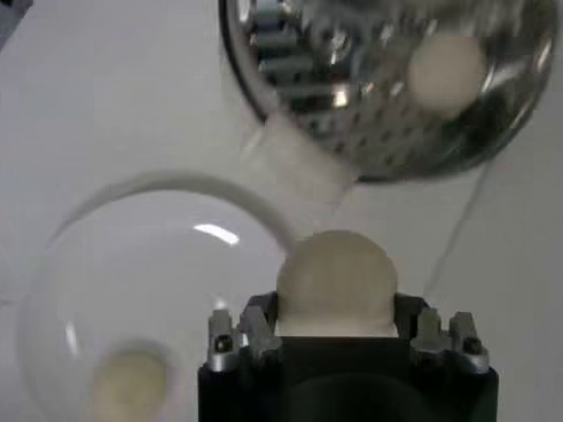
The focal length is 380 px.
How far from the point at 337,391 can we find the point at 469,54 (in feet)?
1.095

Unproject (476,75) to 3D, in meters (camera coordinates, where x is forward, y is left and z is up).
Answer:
(0.339, -0.185, 0.129)

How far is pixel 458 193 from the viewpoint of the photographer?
0.568 metres

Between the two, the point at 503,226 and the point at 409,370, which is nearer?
the point at 409,370

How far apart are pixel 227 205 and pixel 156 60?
0.192 metres

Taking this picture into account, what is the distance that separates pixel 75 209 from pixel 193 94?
19.2 cm

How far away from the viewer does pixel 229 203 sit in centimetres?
48.6

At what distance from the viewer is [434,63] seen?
0.341 meters

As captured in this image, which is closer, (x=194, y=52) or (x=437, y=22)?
(x=437, y=22)

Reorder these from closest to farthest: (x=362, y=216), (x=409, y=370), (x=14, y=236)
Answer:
(x=409, y=370), (x=14, y=236), (x=362, y=216)

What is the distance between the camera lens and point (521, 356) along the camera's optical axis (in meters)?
0.579

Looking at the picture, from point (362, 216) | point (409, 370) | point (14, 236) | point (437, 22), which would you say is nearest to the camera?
point (409, 370)

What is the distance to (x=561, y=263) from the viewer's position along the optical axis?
23.06 inches

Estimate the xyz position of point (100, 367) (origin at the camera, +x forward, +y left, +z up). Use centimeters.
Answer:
(47.2, 21.7, -18.9)

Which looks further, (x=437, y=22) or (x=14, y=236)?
(x=14, y=236)

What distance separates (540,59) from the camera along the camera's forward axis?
0.324 meters

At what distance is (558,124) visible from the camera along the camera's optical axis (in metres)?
0.531

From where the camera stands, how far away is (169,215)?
46.6 centimetres

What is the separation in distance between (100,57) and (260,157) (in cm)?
21.4

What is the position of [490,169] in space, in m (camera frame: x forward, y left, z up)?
(0.549, -0.322, 0.065)

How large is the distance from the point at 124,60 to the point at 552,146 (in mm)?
614

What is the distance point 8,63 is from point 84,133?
0.099m

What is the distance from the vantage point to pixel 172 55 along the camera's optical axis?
0.465 metres
